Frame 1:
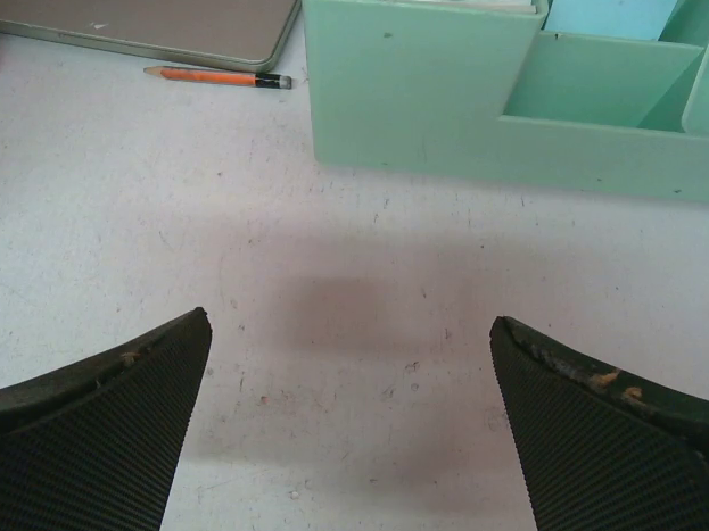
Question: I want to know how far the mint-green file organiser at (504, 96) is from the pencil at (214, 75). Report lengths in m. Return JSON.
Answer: {"answer_m": 0.162}

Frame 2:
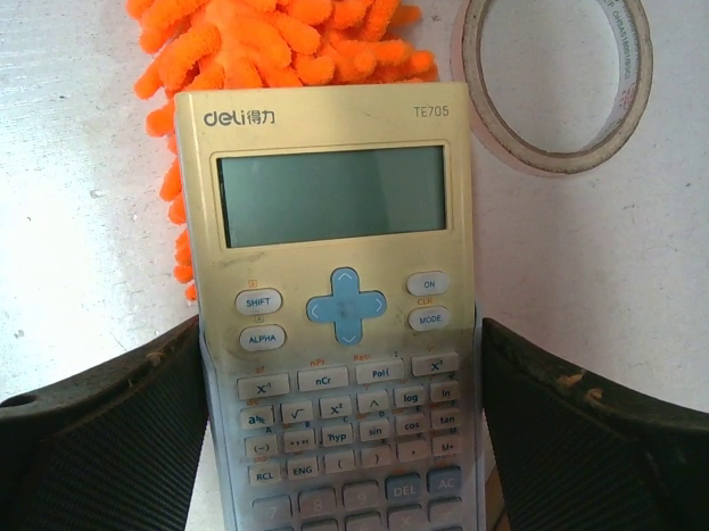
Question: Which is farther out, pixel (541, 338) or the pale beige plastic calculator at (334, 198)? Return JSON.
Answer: {"answer": "pixel (541, 338)"}

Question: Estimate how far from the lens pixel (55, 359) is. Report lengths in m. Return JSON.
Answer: {"answer_m": 0.150}

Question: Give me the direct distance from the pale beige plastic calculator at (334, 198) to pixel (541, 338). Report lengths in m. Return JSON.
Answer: {"answer_m": 0.135}

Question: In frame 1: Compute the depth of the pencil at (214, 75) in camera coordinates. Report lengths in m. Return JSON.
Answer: {"answer_m": 0.255}

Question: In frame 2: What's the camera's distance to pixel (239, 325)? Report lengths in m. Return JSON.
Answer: {"answer_m": 0.109}

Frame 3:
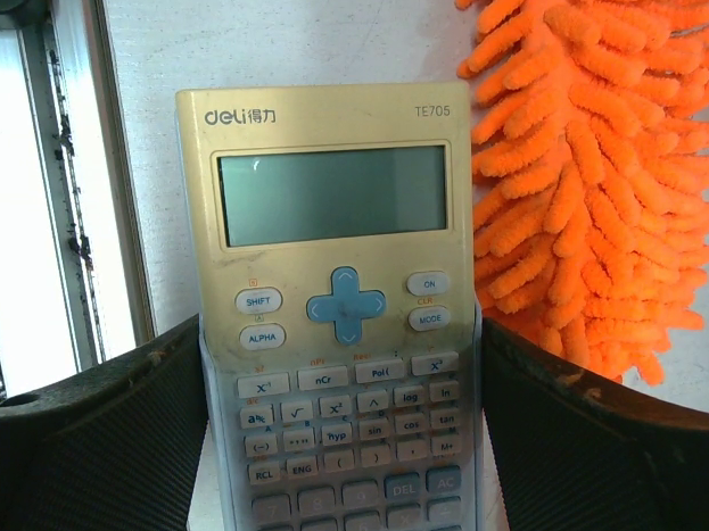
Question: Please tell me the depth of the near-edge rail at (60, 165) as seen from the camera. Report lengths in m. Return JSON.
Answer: {"answer_m": 0.138}

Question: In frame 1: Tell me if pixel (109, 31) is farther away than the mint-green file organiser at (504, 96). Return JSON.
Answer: {"answer": true}

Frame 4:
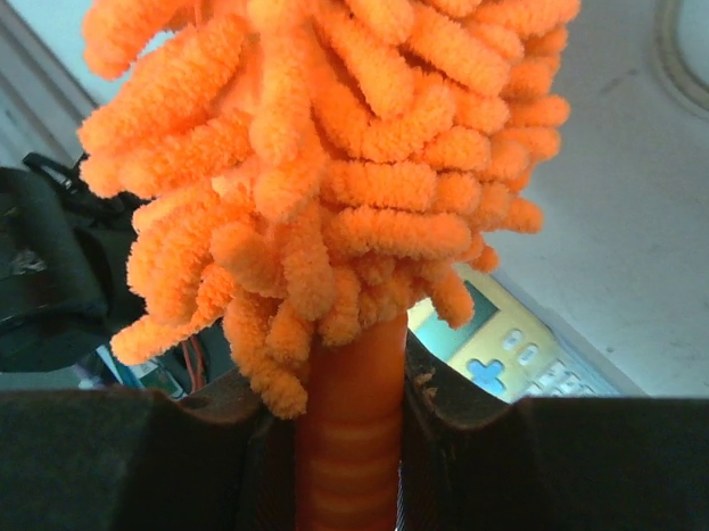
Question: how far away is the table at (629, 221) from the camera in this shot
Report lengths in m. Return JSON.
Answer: {"answer_m": 0.219}

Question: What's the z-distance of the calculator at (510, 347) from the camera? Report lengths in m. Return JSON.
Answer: {"answer_m": 0.224}

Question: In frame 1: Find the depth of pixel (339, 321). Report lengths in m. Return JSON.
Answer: {"answer_m": 0.198}

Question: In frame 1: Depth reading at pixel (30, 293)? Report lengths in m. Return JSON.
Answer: {"answer_m": 0.198}

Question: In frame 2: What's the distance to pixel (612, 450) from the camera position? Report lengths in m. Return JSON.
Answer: {"answer_m": 0.070}

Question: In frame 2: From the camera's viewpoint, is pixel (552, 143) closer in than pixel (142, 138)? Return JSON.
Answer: {"answer": false}

